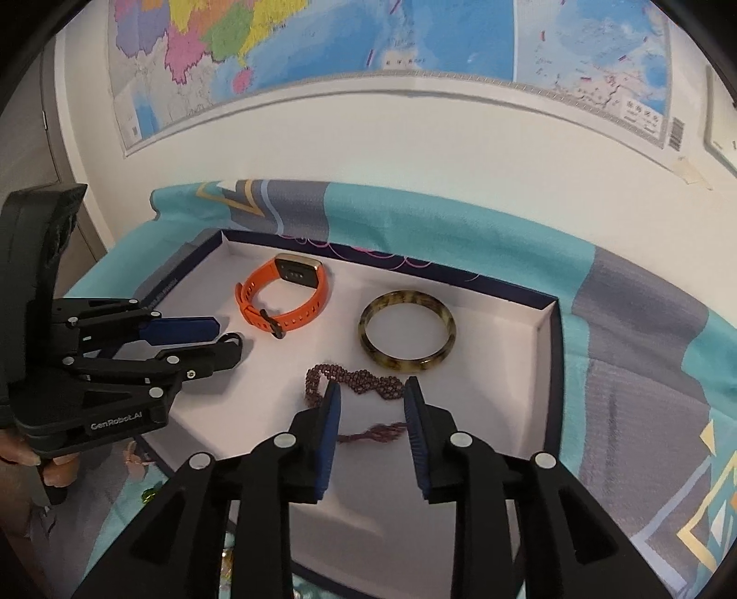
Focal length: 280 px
Query: How far back from the lens is the orange watch near (290,267)?
Result: 20.5 cm
Query: How wide is the orange watch near (290,267), for grasping purposes?
Result: 6.6 cm
